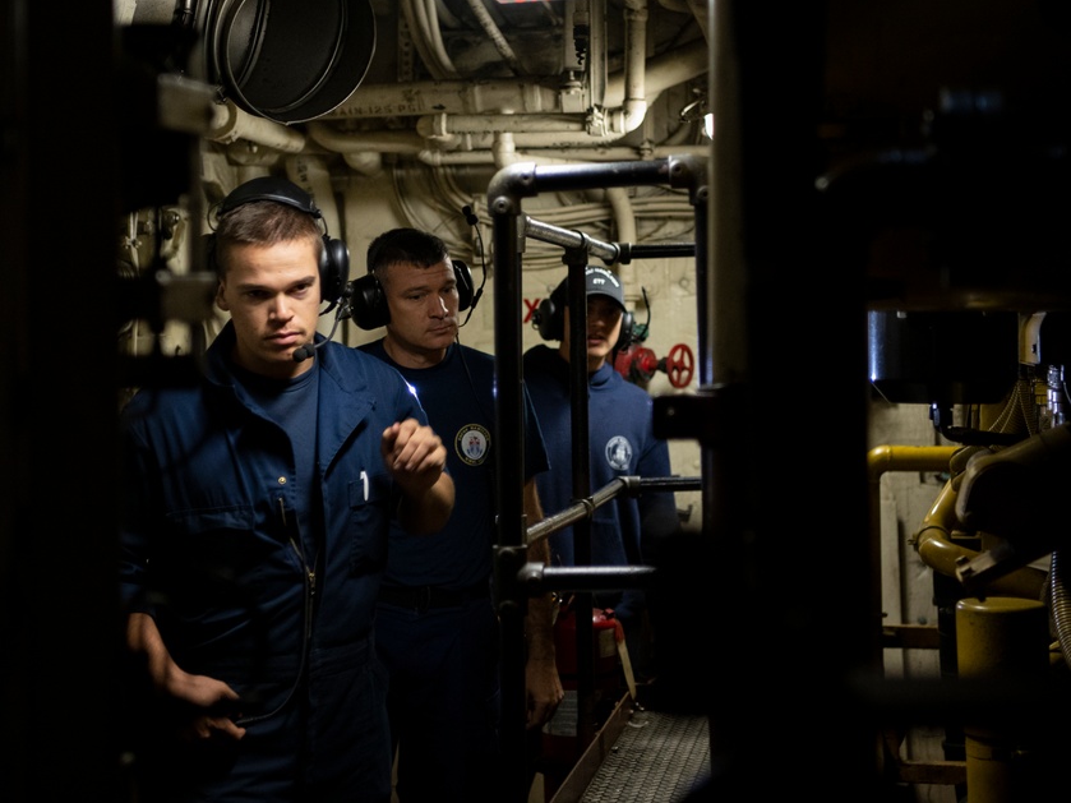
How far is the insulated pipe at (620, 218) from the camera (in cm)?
503.9
